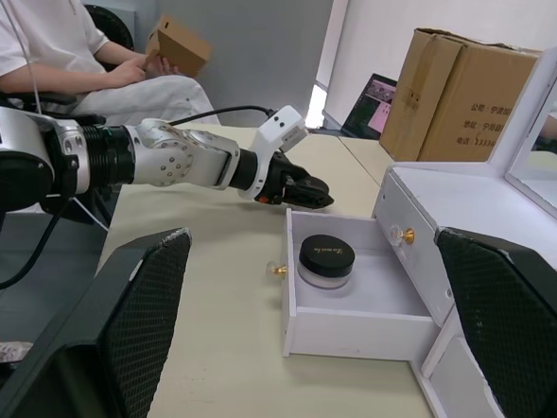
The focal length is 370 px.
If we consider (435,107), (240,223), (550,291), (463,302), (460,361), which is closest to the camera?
(550,291)

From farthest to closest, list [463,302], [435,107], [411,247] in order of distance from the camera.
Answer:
[435,107], [411,247], [463,302]

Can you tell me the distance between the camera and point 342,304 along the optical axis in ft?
1.13

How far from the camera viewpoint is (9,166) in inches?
10.39

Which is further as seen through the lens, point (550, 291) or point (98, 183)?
point (98, 183)

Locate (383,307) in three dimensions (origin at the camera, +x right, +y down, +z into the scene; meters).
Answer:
(0.097, 0.091, 0.341)

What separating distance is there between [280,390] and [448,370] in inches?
4.85

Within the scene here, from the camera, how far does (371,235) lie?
15.51 inches

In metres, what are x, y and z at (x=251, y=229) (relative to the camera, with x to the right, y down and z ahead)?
(-0.032, 0.024, 0.440)

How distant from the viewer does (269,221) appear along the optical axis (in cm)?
46.1

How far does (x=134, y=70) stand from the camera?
1.05 meters

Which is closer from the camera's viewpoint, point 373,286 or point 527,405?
point 527,405

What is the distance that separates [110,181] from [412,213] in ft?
0.89

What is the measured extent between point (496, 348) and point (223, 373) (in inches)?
9.37

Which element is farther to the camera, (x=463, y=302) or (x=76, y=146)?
(x=76, y=146)

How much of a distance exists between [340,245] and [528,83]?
0.760 ft

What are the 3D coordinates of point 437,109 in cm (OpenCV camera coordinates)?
(26.1, -16.3, 59.9)

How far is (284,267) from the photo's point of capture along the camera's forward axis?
0.34 metres

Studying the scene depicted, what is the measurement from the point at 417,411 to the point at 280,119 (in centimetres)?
31.4

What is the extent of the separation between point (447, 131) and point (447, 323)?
43.9 cm

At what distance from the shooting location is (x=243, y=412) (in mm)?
255

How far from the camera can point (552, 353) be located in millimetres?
62

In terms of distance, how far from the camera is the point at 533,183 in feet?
1.12
